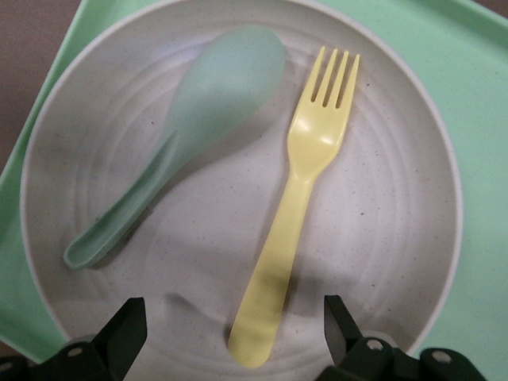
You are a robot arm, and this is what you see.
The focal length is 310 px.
To have a horizontal scan of the image reach the fork at x=298, y=195 before the spoon at x=190, y=126, should it begin at the left or right edge?

right

If someone viewed this photo upside down, would the fork at x=298, y=195 look lower than the spoon at x=190, y=126 to them?

no

